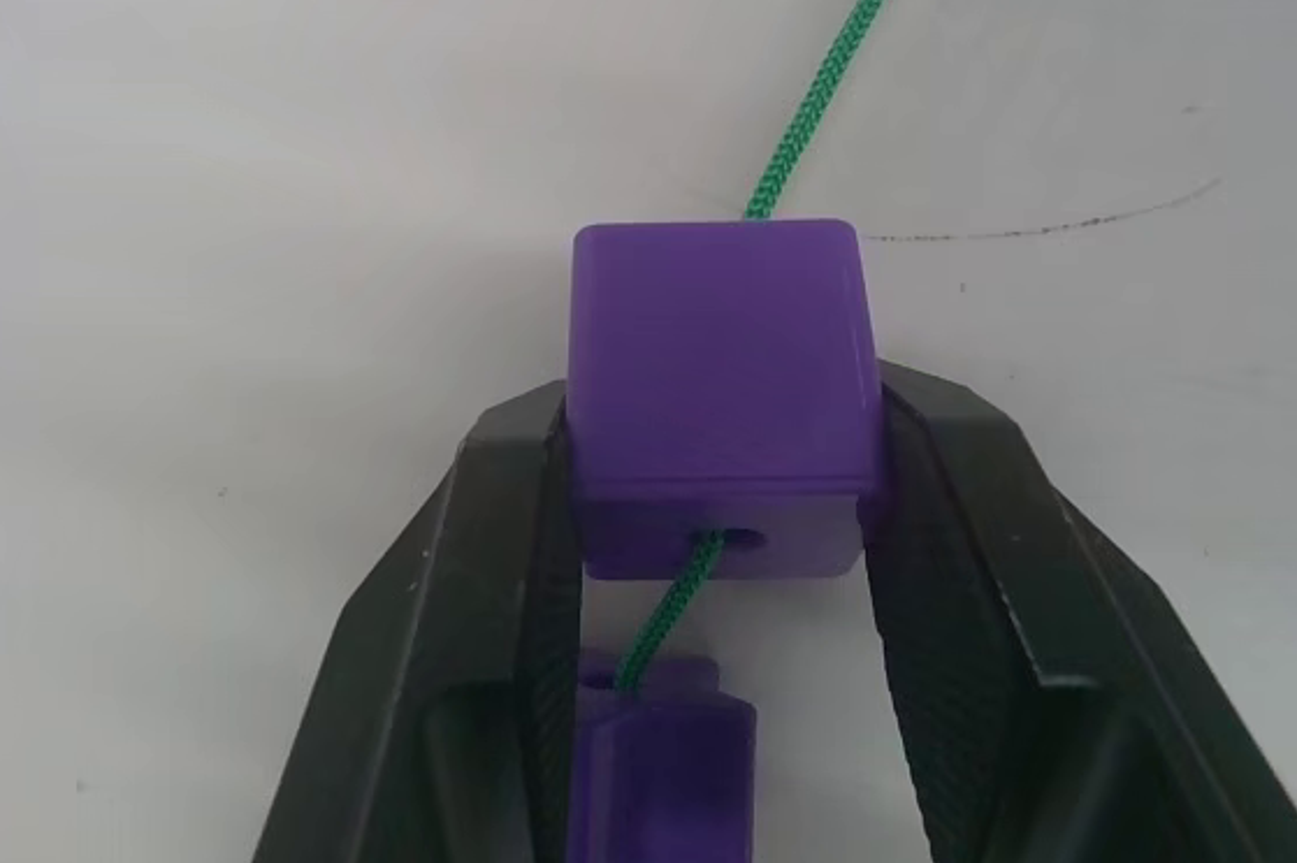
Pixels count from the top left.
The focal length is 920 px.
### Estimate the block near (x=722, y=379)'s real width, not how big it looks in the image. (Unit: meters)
0.028 m

